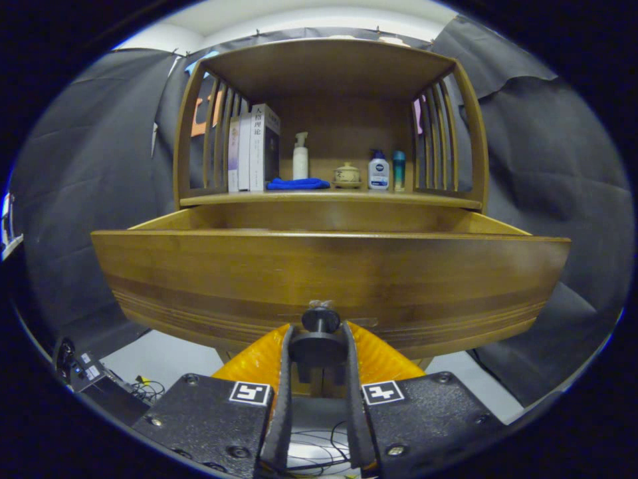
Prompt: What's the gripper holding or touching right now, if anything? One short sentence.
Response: It's gripping the round dark knob on the front of the wooden drawer.

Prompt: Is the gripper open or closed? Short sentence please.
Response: It's partly closed, with the fingers brought in around something between them.

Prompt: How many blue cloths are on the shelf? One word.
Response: One

Prompt: Is the separation between the drawer at (329, 279) and the camera under 0.07 meters? True or false?
Response: false

